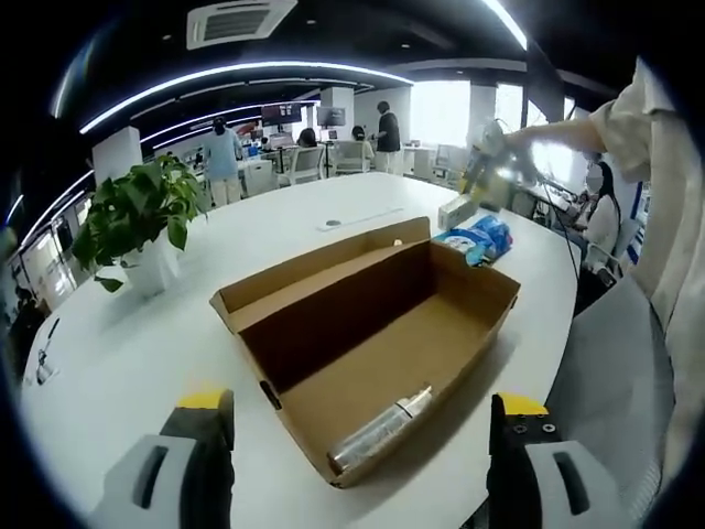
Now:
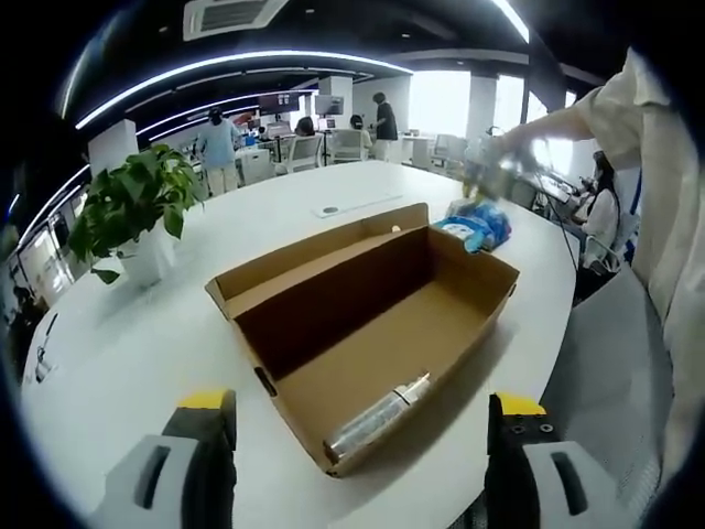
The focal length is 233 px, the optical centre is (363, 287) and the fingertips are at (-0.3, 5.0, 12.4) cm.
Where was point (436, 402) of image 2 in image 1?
[439, 415]
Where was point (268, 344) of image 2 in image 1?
[272, 358]
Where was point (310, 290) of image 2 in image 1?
[313, 304]
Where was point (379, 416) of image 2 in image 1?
[382, 428]
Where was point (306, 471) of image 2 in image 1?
[311, 480]
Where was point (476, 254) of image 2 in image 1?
[477, 267]
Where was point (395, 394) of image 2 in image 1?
[398, 407]
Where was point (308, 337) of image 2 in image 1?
[312, 351]
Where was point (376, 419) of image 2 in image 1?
[379, 431]
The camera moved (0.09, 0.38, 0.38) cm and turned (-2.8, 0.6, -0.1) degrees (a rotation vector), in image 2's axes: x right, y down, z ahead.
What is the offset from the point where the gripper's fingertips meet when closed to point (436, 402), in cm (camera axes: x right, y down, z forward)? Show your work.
In image 1: (439, 415)
Lens distortion: too large to triangulate
Depth ≈ 21.5 cm
Right of the camera ≈ 7.7 cm
Down from the camera ≈ 12.1 cm
Offset = (right, down, depth) - fingertips = (7.7, 12.1, 21.5) - (-0.3, 5.0, 12.4) = (8.0, 7.1, 9.1) cm
Between the fingers? no
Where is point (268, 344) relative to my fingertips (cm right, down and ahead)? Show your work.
In image 1: (272, 358)
Lens distortion: small
With the camera's turn undone = (272, 358) rotated by (2.8, -0.6, 0.1) degrees = (270, 346)
Shift in x = 270 - 268 = 2 px, too small to triangulate
Depth ≈ 22.4 cm
Right of the camera ≈ -10.0 cm
Down from the camera ≈ 5.9 cm
Offset = (right, down, depth) - fingertips = (-10.0, 5.9, 22.4) - (-0.3, 5.0, 12.4) = (-9.7, 0.9, 10.0) cm
Between the fingers? no
